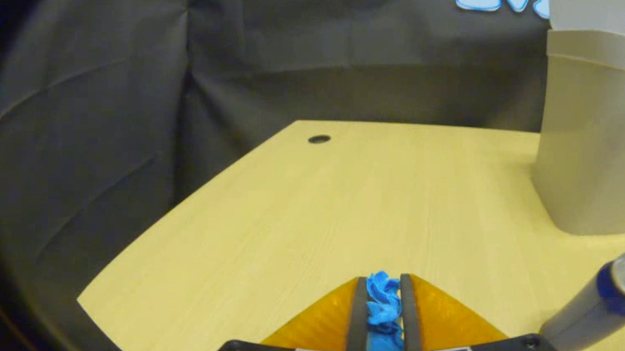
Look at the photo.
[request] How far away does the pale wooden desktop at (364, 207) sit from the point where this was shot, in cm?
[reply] Around 39 centimeters.
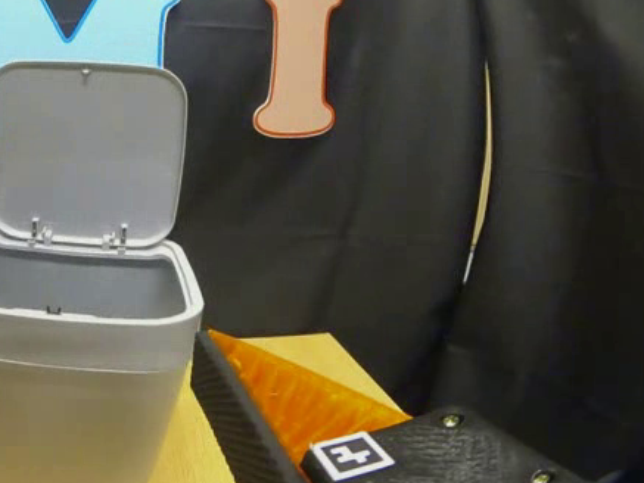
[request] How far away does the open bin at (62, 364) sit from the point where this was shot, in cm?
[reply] Around 26 centimeters.
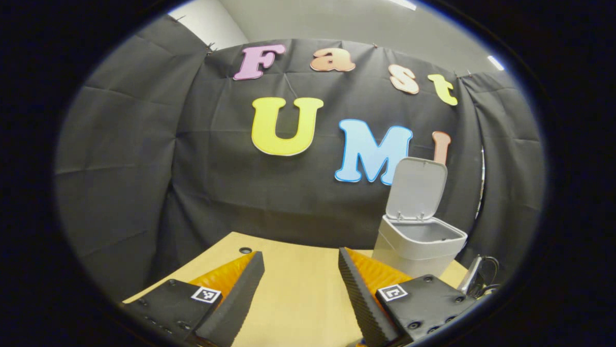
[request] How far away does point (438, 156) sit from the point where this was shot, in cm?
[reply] Around 68 centimeters.
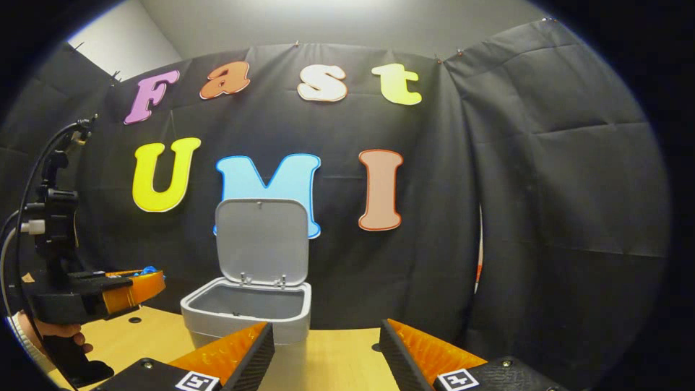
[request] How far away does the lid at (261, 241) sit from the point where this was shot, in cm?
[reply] Around 43 centimeters.
